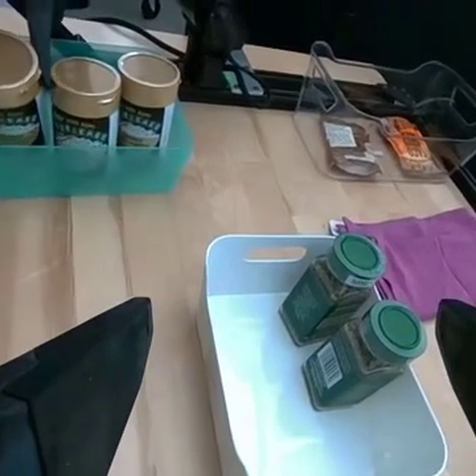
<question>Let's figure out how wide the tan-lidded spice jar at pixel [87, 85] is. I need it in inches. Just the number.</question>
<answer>2.1</answer>
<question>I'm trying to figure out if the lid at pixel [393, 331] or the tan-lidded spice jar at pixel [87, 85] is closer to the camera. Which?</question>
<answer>lid</answer>
